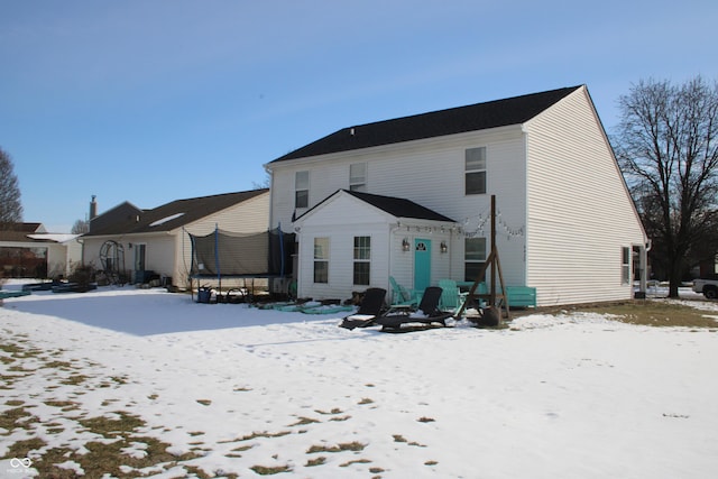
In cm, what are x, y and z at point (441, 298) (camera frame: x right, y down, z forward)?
(218, 157, 1518)

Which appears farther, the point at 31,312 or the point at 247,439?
the point at 31,312

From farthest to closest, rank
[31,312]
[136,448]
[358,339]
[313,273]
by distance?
[313,273], [31,312], [358,339], [136,448]

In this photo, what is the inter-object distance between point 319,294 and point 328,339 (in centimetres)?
728

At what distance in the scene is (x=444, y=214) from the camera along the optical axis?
17.8 metres

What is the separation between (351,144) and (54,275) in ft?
71.4

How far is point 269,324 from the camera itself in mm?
12547

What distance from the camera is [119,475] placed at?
399cm

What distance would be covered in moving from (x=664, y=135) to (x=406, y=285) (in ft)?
70.6

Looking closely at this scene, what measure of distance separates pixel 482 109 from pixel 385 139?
352 centimetres

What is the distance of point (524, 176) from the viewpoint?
1609cm

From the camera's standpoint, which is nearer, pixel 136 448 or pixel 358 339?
pixel 136 448

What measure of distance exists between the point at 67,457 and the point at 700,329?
13.4 m

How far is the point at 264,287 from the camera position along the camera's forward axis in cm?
2534

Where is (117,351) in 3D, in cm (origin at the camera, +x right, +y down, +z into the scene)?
(-379, 176, 903)

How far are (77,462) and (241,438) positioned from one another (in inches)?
49.3

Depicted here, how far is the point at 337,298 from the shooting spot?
17.2 meters

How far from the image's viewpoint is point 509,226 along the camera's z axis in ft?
53.8

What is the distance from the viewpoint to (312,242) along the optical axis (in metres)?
18.0

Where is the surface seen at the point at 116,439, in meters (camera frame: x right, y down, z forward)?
(-1.99, 1.64, 4.71)

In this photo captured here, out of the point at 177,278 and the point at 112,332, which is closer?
the point at 112,332

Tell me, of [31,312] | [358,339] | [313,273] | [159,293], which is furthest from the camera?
[159,293]

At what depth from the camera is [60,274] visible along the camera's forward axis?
107 feet
